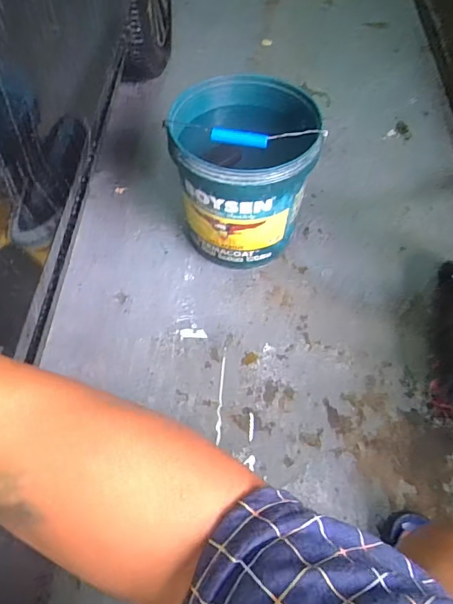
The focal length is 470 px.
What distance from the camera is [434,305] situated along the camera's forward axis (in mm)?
1011

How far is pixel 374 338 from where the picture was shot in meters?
1.025

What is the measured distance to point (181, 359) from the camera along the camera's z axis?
99.1cm

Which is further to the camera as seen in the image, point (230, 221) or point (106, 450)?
point (230, 221)

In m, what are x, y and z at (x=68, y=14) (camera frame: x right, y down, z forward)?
(-0.239, -0.433, 0.706)

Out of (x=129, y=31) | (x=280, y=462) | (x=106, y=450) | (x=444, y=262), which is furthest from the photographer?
(x=129, y=31)

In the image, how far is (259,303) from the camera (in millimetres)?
1073

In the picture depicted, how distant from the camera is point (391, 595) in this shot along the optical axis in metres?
0.198

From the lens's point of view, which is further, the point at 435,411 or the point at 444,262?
the point at 444,262

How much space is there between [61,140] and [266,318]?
56.0cm

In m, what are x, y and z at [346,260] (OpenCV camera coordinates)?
(0.295, -0.102, 1.154)

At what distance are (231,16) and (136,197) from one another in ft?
3.941

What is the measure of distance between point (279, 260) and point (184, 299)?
0.806 ft

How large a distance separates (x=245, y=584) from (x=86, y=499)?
0.083 m

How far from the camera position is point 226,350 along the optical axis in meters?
1.001

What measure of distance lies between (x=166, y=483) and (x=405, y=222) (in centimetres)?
119.2

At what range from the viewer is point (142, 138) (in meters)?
1.395

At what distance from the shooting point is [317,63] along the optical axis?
1.738m

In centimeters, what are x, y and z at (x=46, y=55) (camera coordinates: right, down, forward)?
(-24.0, -32.8, 62.4)

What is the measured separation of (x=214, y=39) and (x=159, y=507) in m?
1.952

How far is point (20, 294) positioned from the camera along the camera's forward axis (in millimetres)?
550

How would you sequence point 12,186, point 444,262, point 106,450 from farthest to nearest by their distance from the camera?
point 444,262
point 12,186
point 106,450

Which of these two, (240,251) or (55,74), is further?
(240,251)
